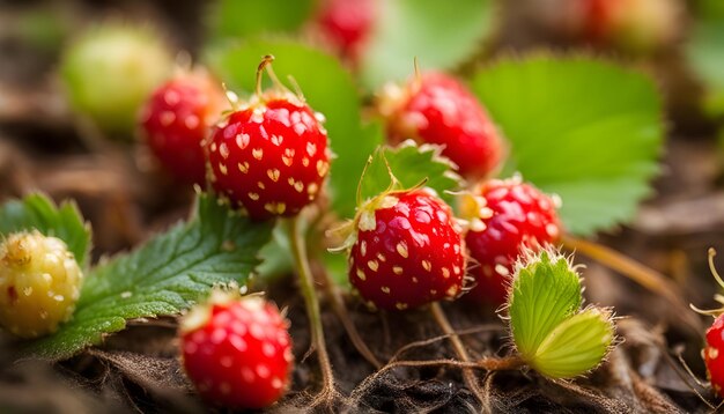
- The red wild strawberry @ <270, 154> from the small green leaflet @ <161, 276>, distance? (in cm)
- 1.8 cm
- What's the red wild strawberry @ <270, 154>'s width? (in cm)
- 1.2 cm
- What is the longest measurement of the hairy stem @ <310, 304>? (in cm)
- 1.9 cm
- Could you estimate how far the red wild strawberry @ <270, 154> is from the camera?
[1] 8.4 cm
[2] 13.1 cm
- [2] 13.1 cm
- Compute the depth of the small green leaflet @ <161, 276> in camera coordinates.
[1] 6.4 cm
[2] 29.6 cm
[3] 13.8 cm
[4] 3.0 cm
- [3] 13.8 cm
